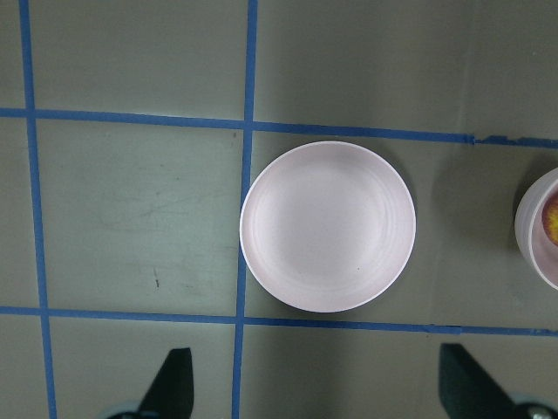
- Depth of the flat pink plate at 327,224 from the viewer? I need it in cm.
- 47.6 centimeters
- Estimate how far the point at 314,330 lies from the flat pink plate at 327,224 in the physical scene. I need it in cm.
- 14.0 centimeters
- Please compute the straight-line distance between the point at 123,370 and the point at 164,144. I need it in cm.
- 29.5 centimeters
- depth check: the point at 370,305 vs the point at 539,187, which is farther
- the point at 370,305
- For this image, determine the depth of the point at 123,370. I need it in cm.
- 51.7 centimeters
